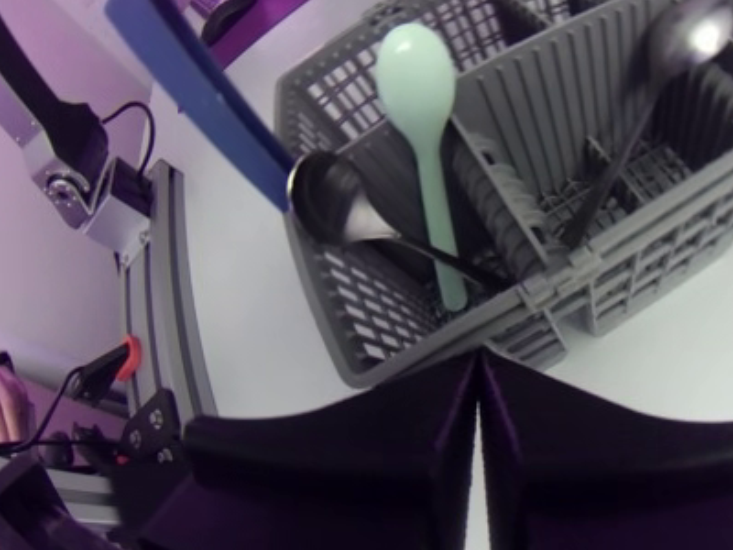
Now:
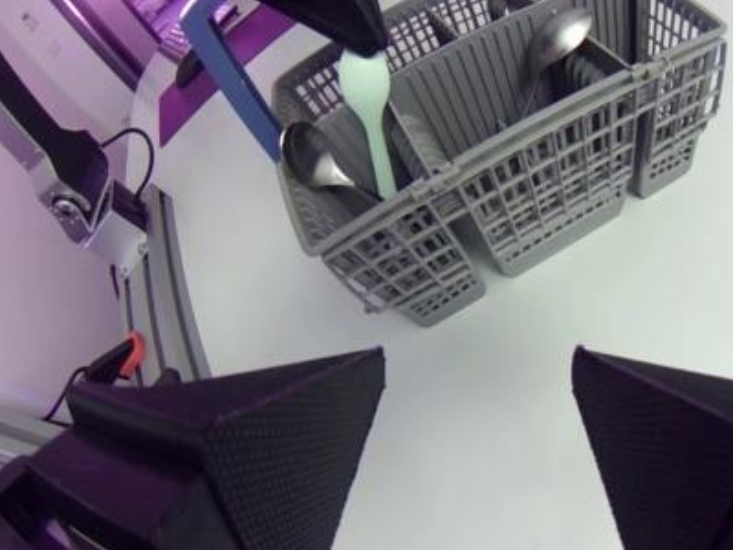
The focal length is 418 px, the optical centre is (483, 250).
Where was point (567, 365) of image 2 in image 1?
hidden
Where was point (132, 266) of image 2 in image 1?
[133, 256]
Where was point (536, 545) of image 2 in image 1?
out of view
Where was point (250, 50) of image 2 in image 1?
[281, 10]
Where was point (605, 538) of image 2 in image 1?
out of view
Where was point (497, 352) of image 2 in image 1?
hidden
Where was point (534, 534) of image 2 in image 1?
out of view
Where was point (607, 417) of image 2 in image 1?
on the gripper
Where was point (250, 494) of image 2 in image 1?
on the gripper
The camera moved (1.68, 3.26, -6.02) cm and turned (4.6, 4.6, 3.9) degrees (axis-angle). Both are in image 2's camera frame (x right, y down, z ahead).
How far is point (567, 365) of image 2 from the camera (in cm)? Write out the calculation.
Match in image 1: hidden, so can't triangulate
Estimated depth ~ 22.6 cm
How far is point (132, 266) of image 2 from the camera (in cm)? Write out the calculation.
Match in image 1: (133, 256)
Lens distortion: too large to triangulate
Estimated depth ~ 32.1 cm
